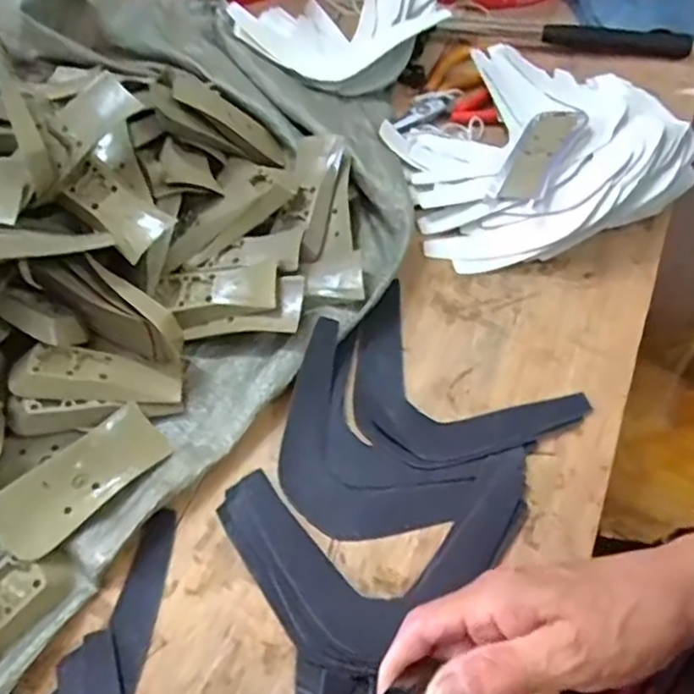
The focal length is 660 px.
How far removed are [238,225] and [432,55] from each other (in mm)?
296

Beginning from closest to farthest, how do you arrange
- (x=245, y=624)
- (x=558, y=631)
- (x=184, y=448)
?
(x=558, y=631), (x=245, y=624), (x=184, y=448)

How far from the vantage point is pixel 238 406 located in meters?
0.434

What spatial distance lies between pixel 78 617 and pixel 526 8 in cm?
68.1

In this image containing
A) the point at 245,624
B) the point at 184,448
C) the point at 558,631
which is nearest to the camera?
the point at 558,631

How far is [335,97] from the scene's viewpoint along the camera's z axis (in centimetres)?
59.5

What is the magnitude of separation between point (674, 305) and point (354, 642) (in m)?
0.928

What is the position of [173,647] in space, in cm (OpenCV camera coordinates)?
(-9.8, 16.9, 37.0)

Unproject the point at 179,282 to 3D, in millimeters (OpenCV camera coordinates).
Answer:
(-120, -46, 472)

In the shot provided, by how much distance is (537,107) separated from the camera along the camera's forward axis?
1.854ft

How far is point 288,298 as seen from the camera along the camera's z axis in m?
0.450

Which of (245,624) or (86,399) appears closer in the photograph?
(245,624)

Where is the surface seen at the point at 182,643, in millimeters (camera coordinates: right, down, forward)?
(-93, 167, 371)

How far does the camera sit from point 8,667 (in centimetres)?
36.0

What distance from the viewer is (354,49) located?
0.601m

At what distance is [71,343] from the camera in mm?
446

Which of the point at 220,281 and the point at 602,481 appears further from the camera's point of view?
the point at 220,281

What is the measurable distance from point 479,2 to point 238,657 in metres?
0.646

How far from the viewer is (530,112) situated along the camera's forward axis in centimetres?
56.3

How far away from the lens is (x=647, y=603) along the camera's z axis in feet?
0.878

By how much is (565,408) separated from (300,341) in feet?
0.598

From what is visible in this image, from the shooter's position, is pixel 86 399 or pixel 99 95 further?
pixel 99 95

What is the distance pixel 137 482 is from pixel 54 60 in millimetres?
407
